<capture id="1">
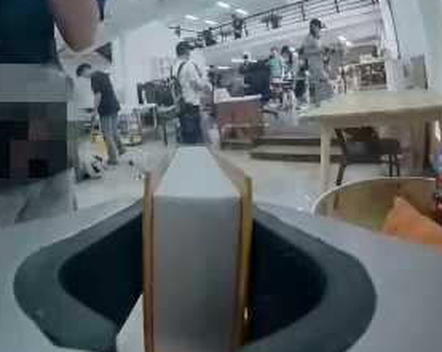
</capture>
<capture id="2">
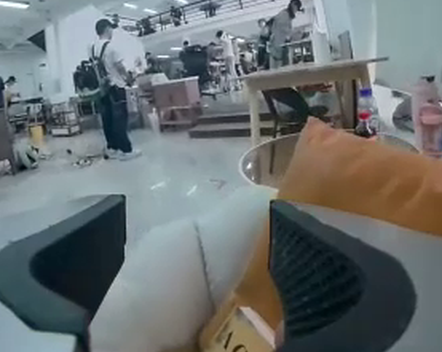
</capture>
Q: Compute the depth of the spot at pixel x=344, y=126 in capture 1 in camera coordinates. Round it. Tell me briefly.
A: About 1.1 meters from the camera.
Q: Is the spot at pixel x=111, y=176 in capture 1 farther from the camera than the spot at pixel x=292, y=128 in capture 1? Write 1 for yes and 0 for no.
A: 0
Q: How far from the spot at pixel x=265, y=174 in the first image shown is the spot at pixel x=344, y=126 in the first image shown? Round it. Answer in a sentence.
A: I get 1.5 meters.
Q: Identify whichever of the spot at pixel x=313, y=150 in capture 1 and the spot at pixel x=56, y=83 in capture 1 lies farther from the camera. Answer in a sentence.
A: The farther one is the spot at pixel x=313, y=150 in capture 1.
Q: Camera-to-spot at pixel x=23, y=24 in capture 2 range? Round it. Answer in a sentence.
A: It's roughly 3.5 meters from the lens.
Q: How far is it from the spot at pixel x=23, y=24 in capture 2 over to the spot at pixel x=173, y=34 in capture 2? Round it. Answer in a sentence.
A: It comes to 3.5 meters.
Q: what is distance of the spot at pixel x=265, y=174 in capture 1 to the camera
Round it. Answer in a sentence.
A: The depth is 2.6 meters.
